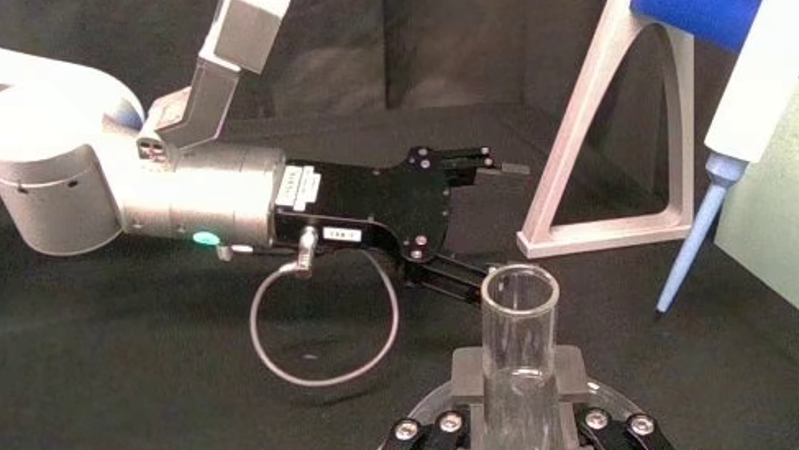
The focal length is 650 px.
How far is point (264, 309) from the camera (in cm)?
44.8
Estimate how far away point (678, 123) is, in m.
0.531
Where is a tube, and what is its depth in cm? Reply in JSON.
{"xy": [519, 352], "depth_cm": 13.3}
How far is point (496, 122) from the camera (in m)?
0.807
